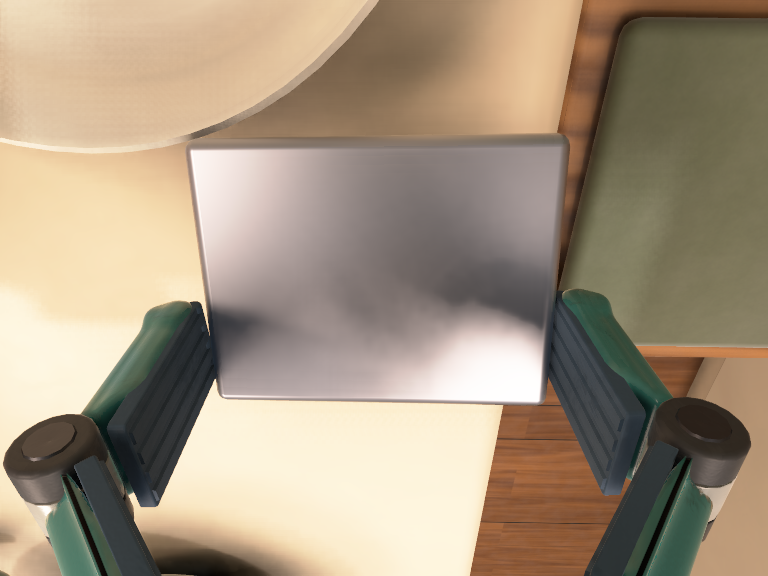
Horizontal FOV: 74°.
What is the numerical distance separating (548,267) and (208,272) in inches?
3.30

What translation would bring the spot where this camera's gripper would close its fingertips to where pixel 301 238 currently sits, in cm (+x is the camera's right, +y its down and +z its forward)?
(-1.8, -2.5, -1.2)

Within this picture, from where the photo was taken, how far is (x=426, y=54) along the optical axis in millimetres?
153

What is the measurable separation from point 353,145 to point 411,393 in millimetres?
65

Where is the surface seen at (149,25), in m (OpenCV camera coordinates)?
(-0.062, -0.070, 0.135)

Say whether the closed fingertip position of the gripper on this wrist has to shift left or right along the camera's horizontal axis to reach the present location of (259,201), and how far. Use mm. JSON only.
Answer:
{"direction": "left", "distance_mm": 28}

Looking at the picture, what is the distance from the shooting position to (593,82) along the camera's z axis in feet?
1.41

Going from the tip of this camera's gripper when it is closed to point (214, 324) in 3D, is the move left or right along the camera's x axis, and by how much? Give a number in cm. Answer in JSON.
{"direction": "left", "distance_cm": 4.3}

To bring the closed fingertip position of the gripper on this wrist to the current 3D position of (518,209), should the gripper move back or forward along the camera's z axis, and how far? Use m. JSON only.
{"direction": "back", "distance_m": 0.017}

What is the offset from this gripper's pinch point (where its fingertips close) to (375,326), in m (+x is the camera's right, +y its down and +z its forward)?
(-0.001, -0.003, -0.006)

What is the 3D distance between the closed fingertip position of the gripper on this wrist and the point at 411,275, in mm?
21

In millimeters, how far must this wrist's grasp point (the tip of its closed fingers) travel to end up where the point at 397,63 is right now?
83

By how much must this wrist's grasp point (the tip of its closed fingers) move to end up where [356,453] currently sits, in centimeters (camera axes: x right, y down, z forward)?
(-1.2, 6.9, 11.9)

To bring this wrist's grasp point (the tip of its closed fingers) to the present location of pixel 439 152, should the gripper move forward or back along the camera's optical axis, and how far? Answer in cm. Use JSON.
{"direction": "back", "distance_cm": 2.0}

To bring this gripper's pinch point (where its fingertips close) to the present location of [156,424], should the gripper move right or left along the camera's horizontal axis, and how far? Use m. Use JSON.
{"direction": "left", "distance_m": 0.046}

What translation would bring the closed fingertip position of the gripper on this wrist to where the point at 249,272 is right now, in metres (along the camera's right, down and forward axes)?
(-0.032, -0.017, -0.008)

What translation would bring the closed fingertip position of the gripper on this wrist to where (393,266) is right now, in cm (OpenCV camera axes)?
(0.4, -1.9, -1.1)

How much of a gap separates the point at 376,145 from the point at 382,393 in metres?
0.06

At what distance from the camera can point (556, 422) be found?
1.34 meters

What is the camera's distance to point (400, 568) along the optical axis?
31.4 centimetres
